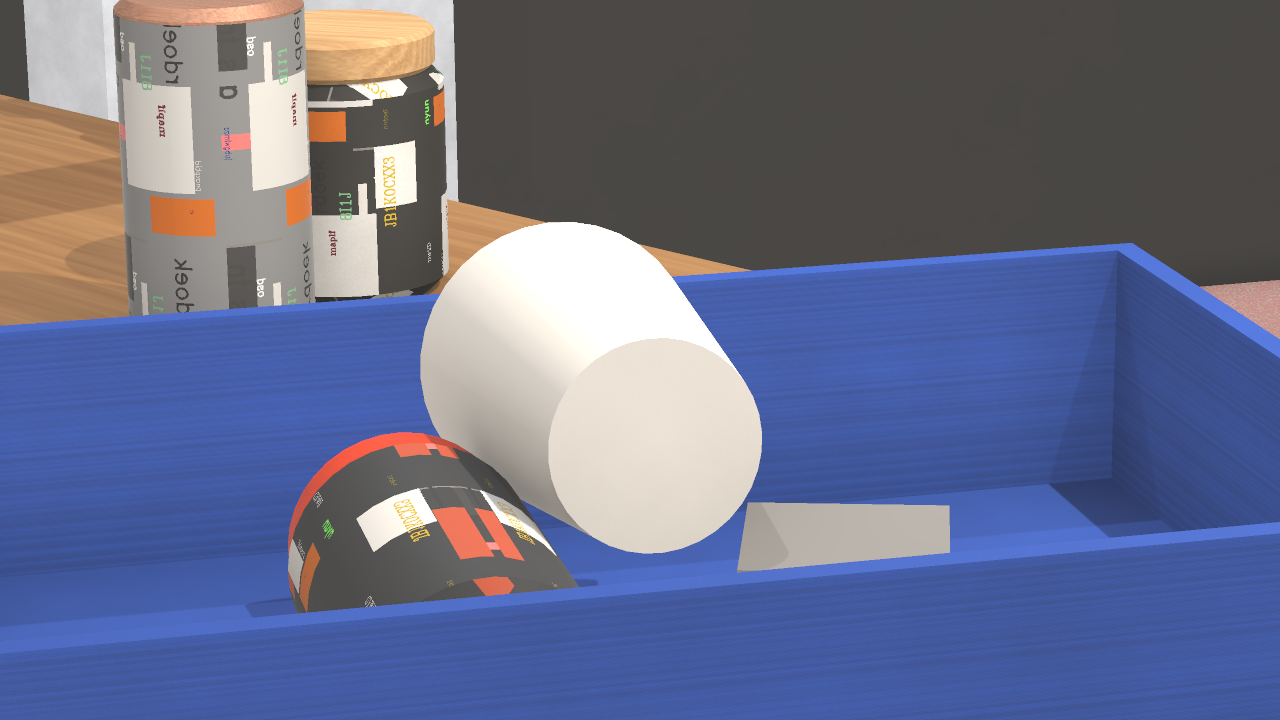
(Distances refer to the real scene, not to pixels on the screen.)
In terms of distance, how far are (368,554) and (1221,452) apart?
27.2cm

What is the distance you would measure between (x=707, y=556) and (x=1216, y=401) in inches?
5.96

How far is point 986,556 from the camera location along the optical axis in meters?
0.798

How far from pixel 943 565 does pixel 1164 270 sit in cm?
26.9

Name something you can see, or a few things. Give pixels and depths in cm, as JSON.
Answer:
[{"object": "cup", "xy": [591, 387], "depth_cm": 86.4}]

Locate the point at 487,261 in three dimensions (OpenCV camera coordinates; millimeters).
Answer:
(-41, -27, 952)

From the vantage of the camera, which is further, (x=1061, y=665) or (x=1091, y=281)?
(x=1091, y=281)

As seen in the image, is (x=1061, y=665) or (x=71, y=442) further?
(x=71, y=442)

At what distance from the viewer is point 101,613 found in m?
0.976

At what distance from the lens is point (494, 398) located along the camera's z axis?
0.904 metres

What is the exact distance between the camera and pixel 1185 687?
816mm

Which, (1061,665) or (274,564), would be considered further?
(274,564)

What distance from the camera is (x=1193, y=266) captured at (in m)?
3.899

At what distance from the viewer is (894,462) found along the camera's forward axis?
3.483 feet

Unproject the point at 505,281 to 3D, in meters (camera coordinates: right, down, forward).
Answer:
(-0.036, -0.021, 0.934)

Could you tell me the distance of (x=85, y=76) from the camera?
2496mm

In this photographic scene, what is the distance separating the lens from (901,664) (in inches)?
31.39

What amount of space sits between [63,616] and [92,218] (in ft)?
1.547
